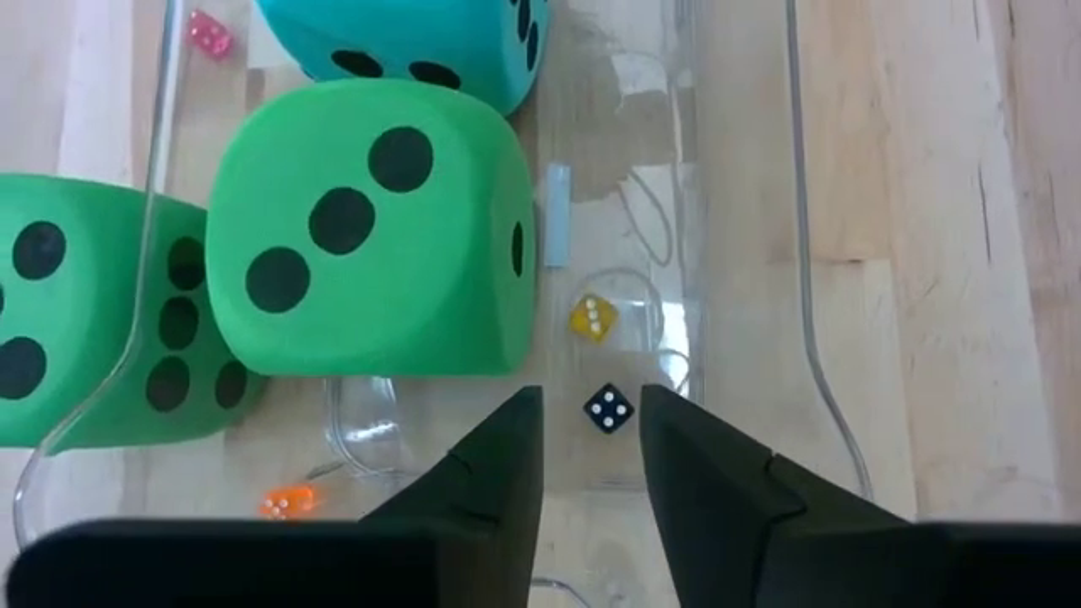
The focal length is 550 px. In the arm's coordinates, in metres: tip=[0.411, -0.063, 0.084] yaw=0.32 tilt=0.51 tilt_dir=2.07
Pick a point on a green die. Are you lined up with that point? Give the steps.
Green die: at (374, 235)
Spot straight below the gripper: (599, 399)
Gap right in the image ≈ -0.053 m
Gap up in the image ≈ 0.041 m
Image right, in the arm's axes = (cos(yaw), sin(yaw)) = (cos(0.32), sin(0.32)) = (0.949, 0.315)
Image up, in the arm's axes = (-sin(yaw), cos(yaw)) = (-0.315, 0.949)
Move = gap right × image right + gap up × image up = -0.053 × (0.949, 0.315) + 0.041 × (-0.315, 0.949) = (-0.063, 0.022) m
Goal = tip + move = (0.411, -0.063) + (-0.063, 0.022) = (0.348, -0.041) m
Length of the move = √((-0.063)² + 0.022²) = 0.067 m
Lined up (within 0.02 m)? 0.067 ≥ 0.02, so no
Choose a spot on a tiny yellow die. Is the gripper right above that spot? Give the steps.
Tiny yellow die: at (595, 314)
Spot straight below the gripper: (599, 399)
Gap right in the image ≈ 0.000 m
Gap up in the image ≈ 0.032 m
Image right, in the arm's axes = (cos(yaw), sin(yaw)) = (cos(0.32), sin(0.32)) = (0.949, 0.315)
Image up, in the arm's axes = (-sin(yaw), cos(yaw)) = (-0.315, 0.949)
Move = gap right × image right + gap up × image up = 0.000 × (0.949, 0.315) + 0.032 × (-0.315, 0.949) = (-0.010, 0.030) m
Goal = tip + move = (0.411, -0.063) + (-0.010, 0.030) = (0.401, -0.033) m
Length of the move = √((-0.010)² + 0.030²) = 0.032 m
Lined up (within 0.02 m)? 0.032 ≥ 0.02, so no
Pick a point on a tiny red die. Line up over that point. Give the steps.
Tiny red die: at (208, 34)
Spot straight below the gripper: (599, 399)
Gap right in the image ≈ -0.169 m
Gap up in the image ≈ 0.159 m
Image right, in the arm's axes = (cos(yaw), sin(yaw)) = (cos(0.32), sin(0.32)) = (0.949, 0.315)
Image up, in the arm's axes = (-sin(yaw), cos(yaw)) = (-0.315, 0.949)
Move = gap right × image right + gap up × image up = -0.169 × (0.949, 0.315) + 0.159 × (-0.315, 0.949) = (-0.210, 0.098) m
Goal = tip + move = (0.411, -0.063) + (-0.210, 0.098) = (0.201, 0.035) m
Length of the move = √((-0.210)² + 0.098²) = 0.232 m
Lined up before the move (within 0.02 m)? 0.232 ≥ 0.02, so no
